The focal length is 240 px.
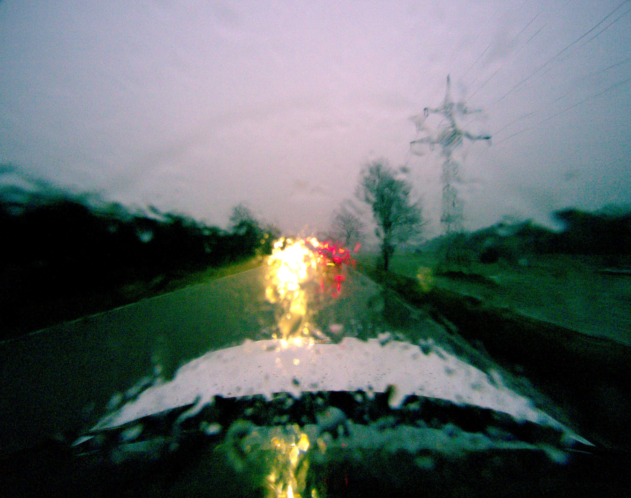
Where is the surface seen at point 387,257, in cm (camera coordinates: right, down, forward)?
(710, 105, 2479)

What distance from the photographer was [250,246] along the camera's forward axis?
3270 centimetres

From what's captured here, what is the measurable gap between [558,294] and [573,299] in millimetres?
3385

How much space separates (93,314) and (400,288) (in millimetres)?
8907

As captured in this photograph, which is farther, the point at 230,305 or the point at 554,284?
the point at 554,284

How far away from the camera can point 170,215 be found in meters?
24.5

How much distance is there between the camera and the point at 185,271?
1705 cm

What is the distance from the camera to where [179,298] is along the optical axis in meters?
7.48

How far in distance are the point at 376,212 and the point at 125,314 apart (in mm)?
21115

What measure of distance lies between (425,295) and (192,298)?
722 centimetres

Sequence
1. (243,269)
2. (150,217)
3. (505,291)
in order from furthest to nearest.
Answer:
(505,291)
(243,269)
(150,217)

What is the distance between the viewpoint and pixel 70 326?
16.4 ft

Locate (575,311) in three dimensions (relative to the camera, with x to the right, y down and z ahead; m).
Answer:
(18.56, 4.60, 17.17)

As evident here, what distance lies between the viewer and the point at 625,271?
130 ft

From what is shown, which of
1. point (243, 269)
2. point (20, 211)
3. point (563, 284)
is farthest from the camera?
point (563, 284)

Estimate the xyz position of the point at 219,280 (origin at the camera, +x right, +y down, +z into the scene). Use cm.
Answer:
(-527, 168, 1243)

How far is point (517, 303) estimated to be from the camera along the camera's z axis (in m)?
19.8

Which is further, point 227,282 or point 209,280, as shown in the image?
point 209,280

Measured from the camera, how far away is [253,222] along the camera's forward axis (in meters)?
41.2

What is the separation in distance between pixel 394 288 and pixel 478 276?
126 ft

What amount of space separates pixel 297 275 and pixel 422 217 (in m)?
14.8

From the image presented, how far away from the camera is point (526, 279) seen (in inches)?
1321
